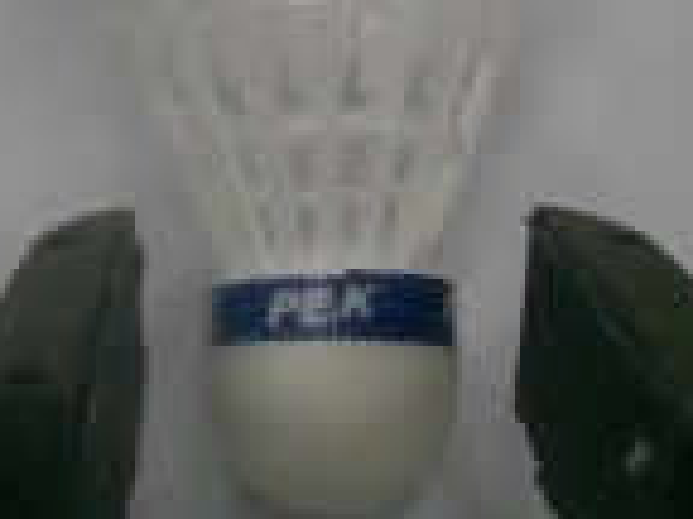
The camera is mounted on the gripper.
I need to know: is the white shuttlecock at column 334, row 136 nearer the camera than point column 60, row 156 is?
yes
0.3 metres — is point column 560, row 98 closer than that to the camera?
yes
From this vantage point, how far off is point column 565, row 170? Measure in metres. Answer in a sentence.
Point column 565, row 170 is at a depth of 0.145 metres.
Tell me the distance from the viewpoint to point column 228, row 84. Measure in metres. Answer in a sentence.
The depth of point column 228, row 84 is 0.101 metres.
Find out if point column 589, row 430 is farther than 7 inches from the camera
no
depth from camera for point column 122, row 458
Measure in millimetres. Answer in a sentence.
From the lens, point column 122, row 458 is about 89 millimetres away.
